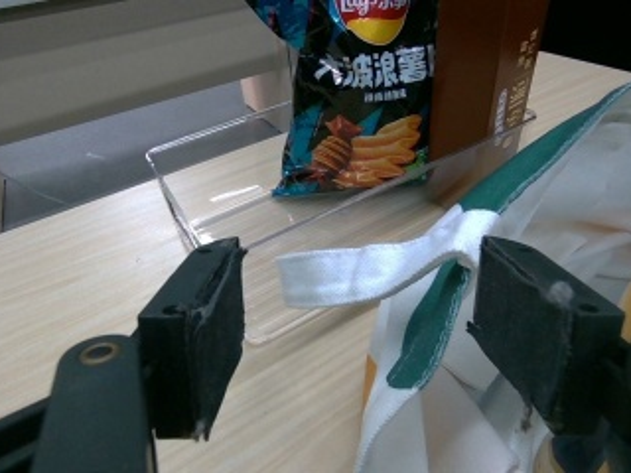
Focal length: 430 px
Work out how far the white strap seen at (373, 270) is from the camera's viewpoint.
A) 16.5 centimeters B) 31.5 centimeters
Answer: A
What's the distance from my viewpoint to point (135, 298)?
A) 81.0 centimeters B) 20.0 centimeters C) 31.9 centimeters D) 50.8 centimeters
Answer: C
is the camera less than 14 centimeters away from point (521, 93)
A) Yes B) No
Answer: B
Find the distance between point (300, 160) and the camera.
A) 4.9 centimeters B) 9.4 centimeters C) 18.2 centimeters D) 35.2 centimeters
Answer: D
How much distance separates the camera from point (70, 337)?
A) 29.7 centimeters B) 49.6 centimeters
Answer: A
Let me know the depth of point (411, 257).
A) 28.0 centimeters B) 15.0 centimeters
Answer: B
